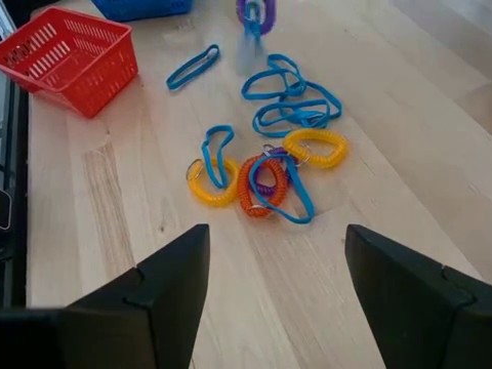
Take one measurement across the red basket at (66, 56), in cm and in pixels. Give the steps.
True span ≈ 15.6 cm
Edges: (16, 31), (128, 80)
Span in pixels = √((128 - 16)² + (80 - 31)²) = 122 px
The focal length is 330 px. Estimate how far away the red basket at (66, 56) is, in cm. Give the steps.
Depth = focal length × true span / span in pixels = 330 × 15.6 / 122 = 42.2 cm
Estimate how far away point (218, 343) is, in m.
0.24
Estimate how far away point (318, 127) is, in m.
0.33
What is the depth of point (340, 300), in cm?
24.3
